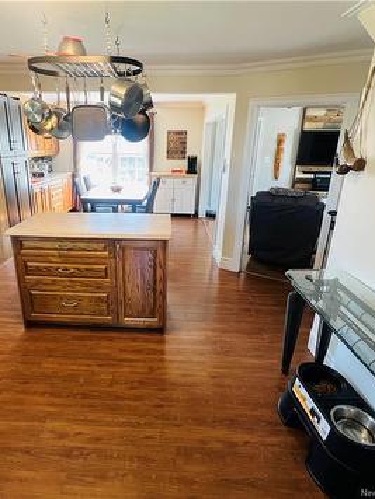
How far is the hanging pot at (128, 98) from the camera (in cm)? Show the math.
Edge pixels: (125, 78), (125, 117)
True size ≈ 23.1 cm
Size in pixels = 117 - 78 = 39 px
Focal length ≈ 300 px
Depth = focal length * true size / size in pixels = 300 * 23.1 / 39 = 177.7 cm
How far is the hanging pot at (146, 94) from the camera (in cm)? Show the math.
Edge pixels: (144, 79), (149, 109)
True size ≈ 20.0 cm
Size in pixels = sqrt((149 - 144)^2 + (109 - 79)^2) = 30 px
Depth = focal length * true size / size in pixels = 300 * 20.0 / 30 = 200.0 cm
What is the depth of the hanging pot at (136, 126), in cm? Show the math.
Edge pixels: (118, 127), (150, 127)
True size ≈ 24.1 cm
Size in pixels = 150 - 118 = 32 px
Depth = focal length * true size / size in pixels = 300 * 24.1 / 32 = 225.9 cm
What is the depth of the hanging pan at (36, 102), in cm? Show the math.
Edge pixels: (30, 74), (48, 116)
True size ≈ 31.7 cm
Size in pixels = sqrt((48 - 30)^2 + (116 - 74)^2) = 46 px
Depth = focal length * true size / size in pixels = 300 * 31.7 / 46 = 206.7 cm
